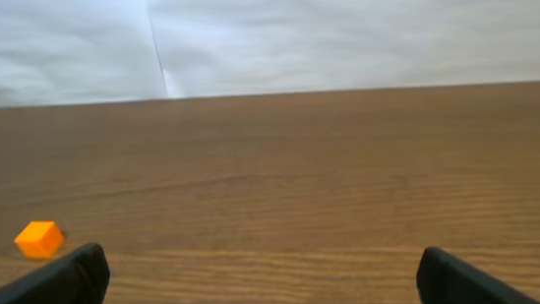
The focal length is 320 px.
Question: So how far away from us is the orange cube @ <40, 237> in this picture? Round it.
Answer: The depth is 31 centimetres.

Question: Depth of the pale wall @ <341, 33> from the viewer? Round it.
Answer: 58 centimetres from the camera.

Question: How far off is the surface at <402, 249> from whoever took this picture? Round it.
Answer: Approximately 31 centimetres.

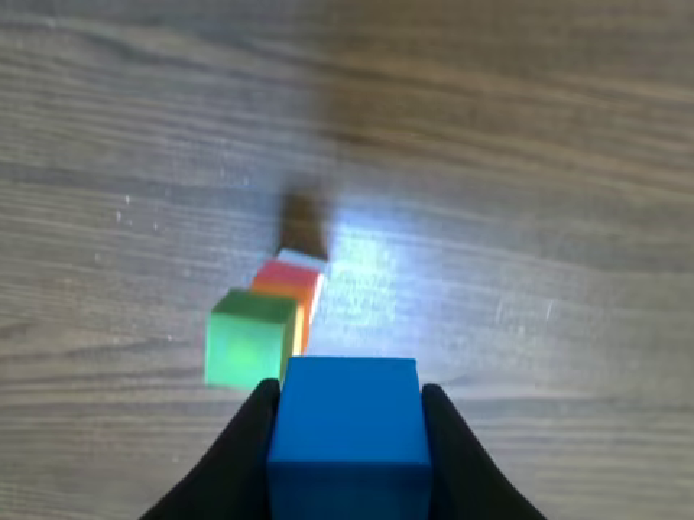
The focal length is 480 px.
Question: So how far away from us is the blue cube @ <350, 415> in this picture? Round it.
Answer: The depth is 8 centimetres.

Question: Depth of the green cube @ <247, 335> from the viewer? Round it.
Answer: 16 centimetres from the camera.

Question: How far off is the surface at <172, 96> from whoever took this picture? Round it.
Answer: Approximately 24 centimetres.

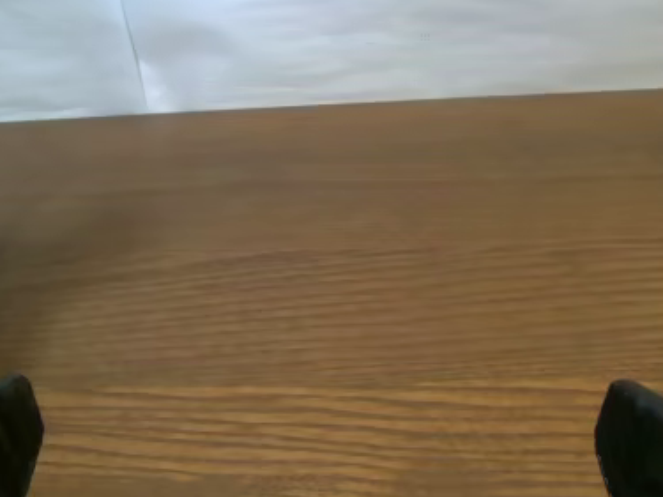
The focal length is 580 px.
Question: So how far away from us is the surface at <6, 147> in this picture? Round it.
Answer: The depth is 59 centimetres.

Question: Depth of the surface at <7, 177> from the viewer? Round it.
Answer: 54 centimetres from the camera.

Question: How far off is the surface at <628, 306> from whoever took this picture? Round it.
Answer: Approximately 36 centimetres.

